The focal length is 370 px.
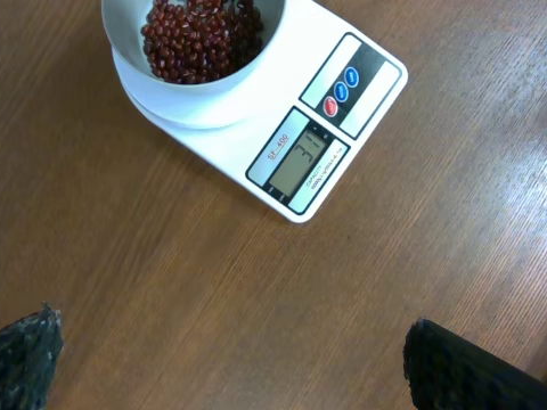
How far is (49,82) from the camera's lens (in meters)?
0.313

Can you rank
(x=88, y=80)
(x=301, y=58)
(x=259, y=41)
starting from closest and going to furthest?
(x=259, y=41) → (x=301, y=58) → (x=88, y=80)

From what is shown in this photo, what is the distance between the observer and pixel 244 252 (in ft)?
0.997

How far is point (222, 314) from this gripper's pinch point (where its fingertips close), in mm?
215

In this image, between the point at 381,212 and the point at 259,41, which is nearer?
the point at 259,41

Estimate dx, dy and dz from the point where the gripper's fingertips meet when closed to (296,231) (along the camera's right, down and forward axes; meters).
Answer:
(0.028, -0.012, 0.212)

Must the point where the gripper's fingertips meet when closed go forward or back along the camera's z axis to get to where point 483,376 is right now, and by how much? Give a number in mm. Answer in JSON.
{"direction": "back", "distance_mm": 21}

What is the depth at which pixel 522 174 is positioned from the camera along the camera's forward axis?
1.028 ft

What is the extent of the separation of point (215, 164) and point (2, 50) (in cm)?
23.2

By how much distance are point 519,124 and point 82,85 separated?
0.369m

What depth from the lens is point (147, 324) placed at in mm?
298

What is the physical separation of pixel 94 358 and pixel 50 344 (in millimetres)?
247

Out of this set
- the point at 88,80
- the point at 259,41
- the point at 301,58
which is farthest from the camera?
the point at 88,80

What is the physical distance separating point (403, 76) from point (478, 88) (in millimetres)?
67

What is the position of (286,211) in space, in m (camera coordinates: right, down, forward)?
(0.009, 0.005, 0.290)

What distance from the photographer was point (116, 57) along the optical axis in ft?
0.789

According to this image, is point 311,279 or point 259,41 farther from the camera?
point 311,279

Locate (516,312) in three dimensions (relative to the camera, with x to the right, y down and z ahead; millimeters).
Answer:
(189, 84, 305)

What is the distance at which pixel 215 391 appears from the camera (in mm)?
295

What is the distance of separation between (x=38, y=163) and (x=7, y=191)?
0.123 feet

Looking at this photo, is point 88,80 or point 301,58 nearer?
point 301,58

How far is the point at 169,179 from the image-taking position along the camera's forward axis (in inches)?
12.11

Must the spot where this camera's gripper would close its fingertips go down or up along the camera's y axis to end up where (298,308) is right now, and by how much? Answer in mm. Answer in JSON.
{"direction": "down", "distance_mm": 49}

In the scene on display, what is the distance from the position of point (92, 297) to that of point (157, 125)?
0.506ft

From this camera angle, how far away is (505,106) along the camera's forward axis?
31.8 centimetres

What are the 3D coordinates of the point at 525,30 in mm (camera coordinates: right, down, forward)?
(207, -144, 323)

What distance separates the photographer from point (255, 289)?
0.302m
